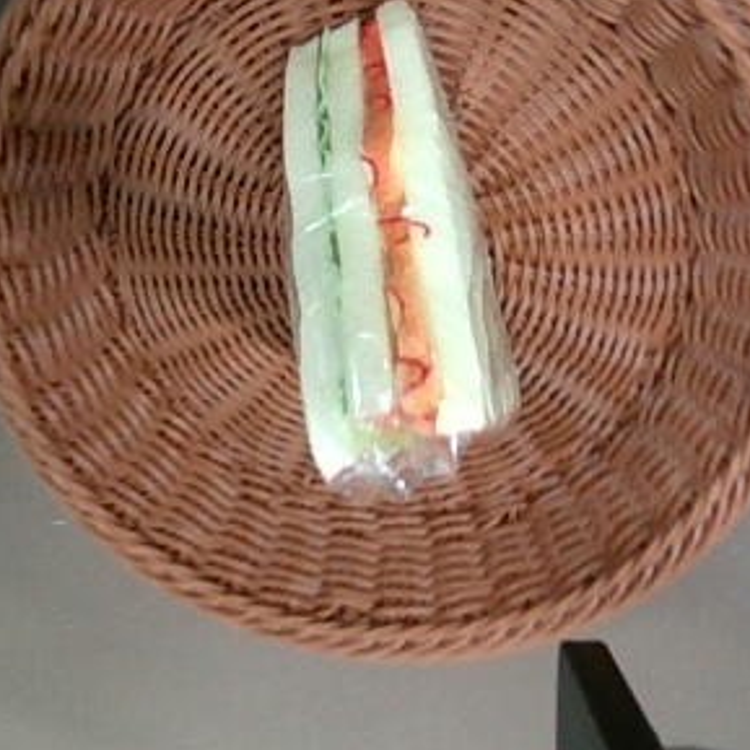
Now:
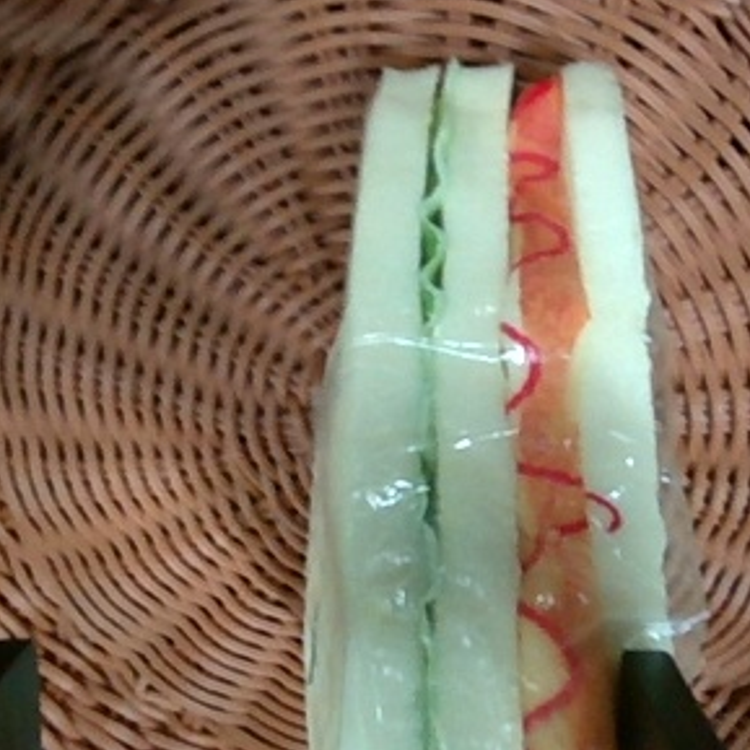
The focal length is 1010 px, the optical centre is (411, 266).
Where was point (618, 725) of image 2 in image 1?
on the gripper
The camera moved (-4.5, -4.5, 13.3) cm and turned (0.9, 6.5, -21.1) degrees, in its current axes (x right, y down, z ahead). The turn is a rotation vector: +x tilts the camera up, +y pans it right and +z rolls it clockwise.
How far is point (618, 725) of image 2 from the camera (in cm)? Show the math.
Same point in image 1: it moves with the camera, so can't triangulate
Depth by eye ≈ 11.9 cm
